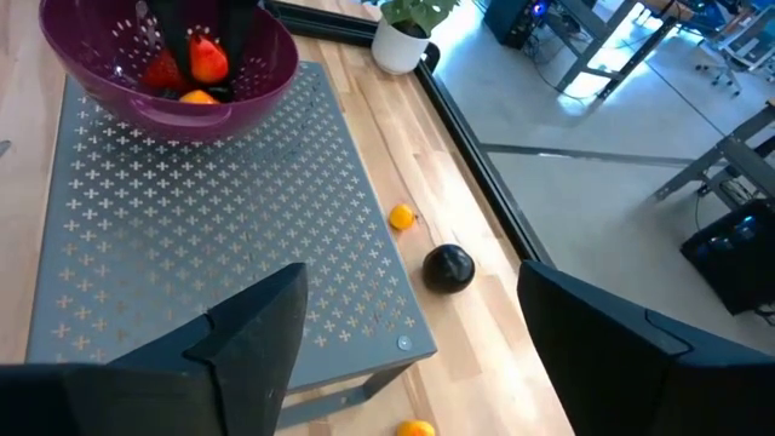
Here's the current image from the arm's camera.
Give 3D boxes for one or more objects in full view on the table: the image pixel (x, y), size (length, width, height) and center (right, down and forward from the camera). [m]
dark purple round eggplant: [447, 269]; [0.053, 0.041, 0.046]; [0.066, 0.064, 0.459] m

